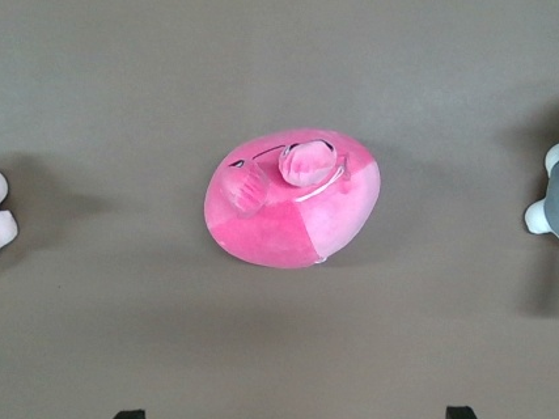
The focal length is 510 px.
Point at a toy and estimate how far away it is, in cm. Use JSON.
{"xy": [291, 197], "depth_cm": 46.6}
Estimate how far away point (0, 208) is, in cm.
63.1
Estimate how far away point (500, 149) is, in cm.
61.0
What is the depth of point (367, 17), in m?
0.592
